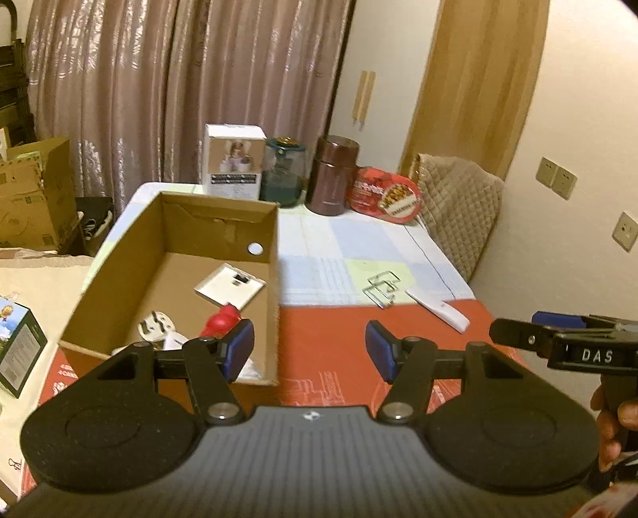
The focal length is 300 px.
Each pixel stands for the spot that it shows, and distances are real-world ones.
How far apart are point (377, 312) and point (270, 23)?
4.758ft

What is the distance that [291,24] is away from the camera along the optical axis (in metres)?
1.169

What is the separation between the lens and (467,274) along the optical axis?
107.8 cm

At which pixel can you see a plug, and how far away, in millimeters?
[156,324], 362 millimeters

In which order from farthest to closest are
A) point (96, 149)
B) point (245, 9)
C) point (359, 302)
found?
point (96, 149) → point (245, 9) → point (359, 302)

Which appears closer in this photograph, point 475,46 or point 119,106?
point 475,46

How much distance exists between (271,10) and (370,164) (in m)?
0.977

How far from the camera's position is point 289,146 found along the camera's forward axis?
2.231ft

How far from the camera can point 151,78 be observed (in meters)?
1.188

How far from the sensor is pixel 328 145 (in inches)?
26.87

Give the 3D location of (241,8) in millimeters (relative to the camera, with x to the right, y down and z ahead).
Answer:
(-350, -1225, 1087)

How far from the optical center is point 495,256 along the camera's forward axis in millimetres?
1044

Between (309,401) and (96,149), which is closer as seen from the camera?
(309,401)

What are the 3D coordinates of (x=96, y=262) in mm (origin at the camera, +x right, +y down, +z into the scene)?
(-403, 18, 453)

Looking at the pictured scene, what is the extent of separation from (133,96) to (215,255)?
51.25 inches

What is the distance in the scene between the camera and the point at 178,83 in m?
1.172

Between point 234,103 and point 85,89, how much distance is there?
87.7cm

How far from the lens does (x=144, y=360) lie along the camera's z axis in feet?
0.256

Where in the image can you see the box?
[271, 255]
